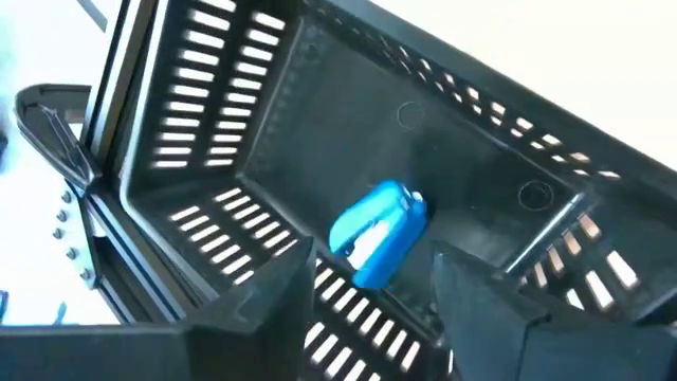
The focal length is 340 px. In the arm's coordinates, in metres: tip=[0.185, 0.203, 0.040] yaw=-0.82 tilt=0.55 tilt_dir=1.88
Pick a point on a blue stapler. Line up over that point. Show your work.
Blue stapler: at (378, 230)
Spot straight below the gripper: (395, 238)
Error right in the image: about -0.008 m
Error up in the image: about 0.002 m
Image right, in the arm's axes = (cos(yaw), sin(yaw)) = (cos(-0.82), sin(-0.82)) = (0.682, -0.731)
Image up, in the arm's axes = (-sin(yaw), cos(yaw)) = (0.731, 0.682)
Move = error right * image right + error up * image up = -0.008 * (0.682, -0.731) + 0.002 * (0.731, 0.682) = (-0.004, 0.007) m
New position = tip + move = (0.185, 0.203) + (-0.004, 0.007) = (0.181, 0.210) m
Distance to move = sqrt((-0.004)^2 + 0.007^2) = 0.008 m
Lined up before the move (within 0.02 m)? 0.008 < 0.02, so yes
